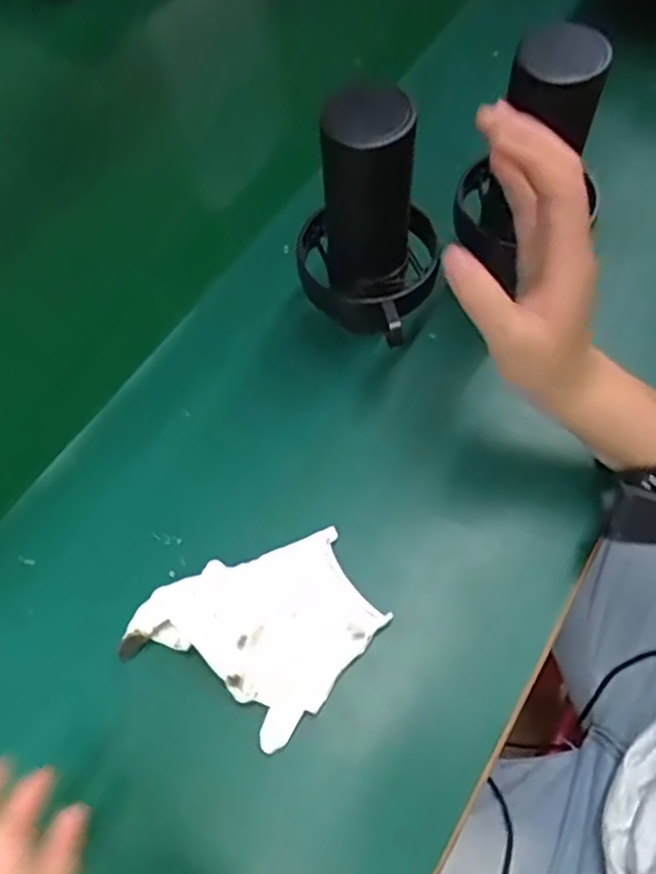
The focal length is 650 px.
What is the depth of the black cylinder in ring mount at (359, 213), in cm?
40.7
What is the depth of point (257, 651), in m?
0.386
